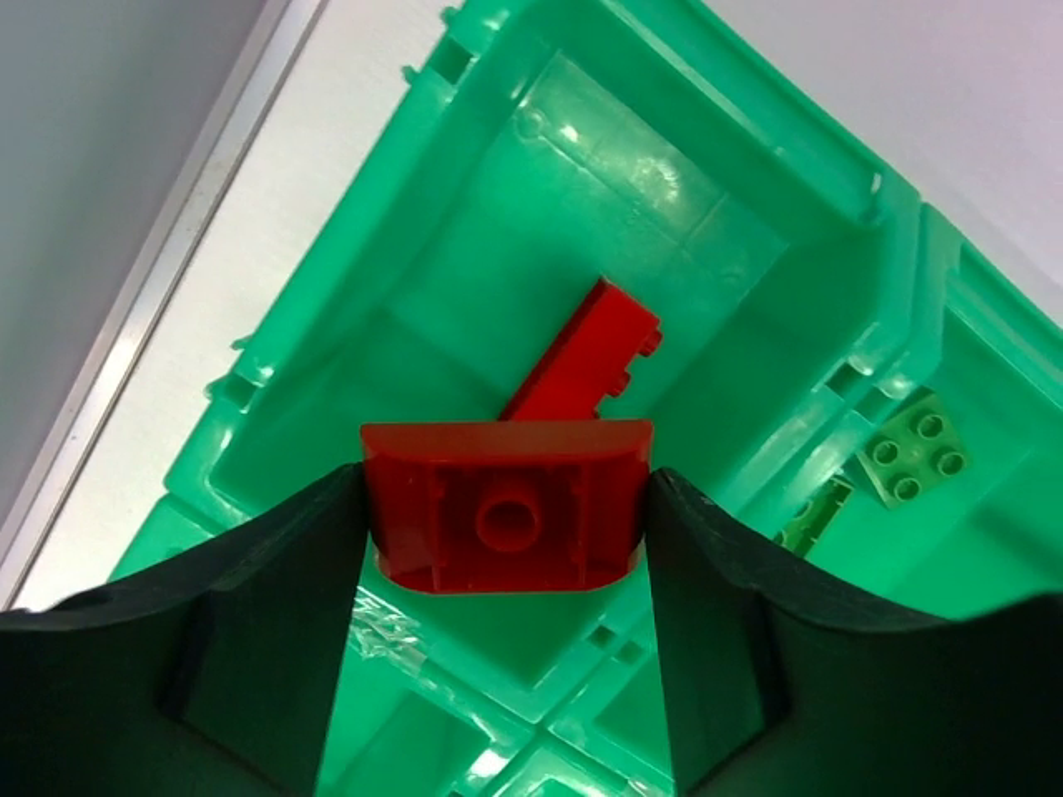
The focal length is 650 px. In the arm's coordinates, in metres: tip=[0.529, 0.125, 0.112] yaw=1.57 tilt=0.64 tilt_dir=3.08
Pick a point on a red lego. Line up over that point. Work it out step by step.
Red lego: at (485, 507)
Going straight down, the gripper lands at: (501, 482)
Gap right in the image ≈ -0.003 m
Gap up in the image ≈ 0.006 m, after correcting for the viewing angle (in raw pixels, the point is below the landing spot)
Image right, in the arm's axes = (cos(yaw), sin(yaw)) = (cos(1.57), sin(1.57)) = (0.001, 1.000)
Image up, in the arm's axes = (-sin(yaw), cos(yaw)) = (-1.000, 0.001)
Move = gap right · image right + gap up · image up = -0.003 · (0.001, 1.000) + 0.006 · (-1.000, 0.001) = (-0.006, -0.003) m
New position = tip + move = (0.529, 0.125) + (-0.006, -0.003) = (0.523, 0.122) m
Distance to move = √((-0.006)² + (-0.003)²) = 0.007 m
Lined up already (within 0.02 m)? 0.007 < 0.02, so yes
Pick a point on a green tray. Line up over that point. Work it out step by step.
Green tray: at (573, 141)
Going straight down, the gripper lands at: (501, 482)
Gap right in the image ≈ 0.024 m
Gap up in the image ≈ 0.085 m
Image right, in the arm's axes = (cos(yaw), sin(yaw)) = (cos(1.57), sin(1.57)) = (0.001, 1.000)
Image up, in the arm's axes = (-sin(yaw), cos(yaw)) = (-1.000, 0.001)
Move = gap right · image right + gap up · image up = 0.024 · (0.001, 1.000) + 0.085 · (-1.000, 0.001) = (-0.085, 0.024) m
New position = tip + move = (0.529, 0.125) + (-0.085, 0.024) = (0.444, 0.149) m
Distance to move = √((-0.085)² + 0.024²) = 0.088 m
Lined up already (within 0.02 m)? 0.088 ≥ 0.02, so no
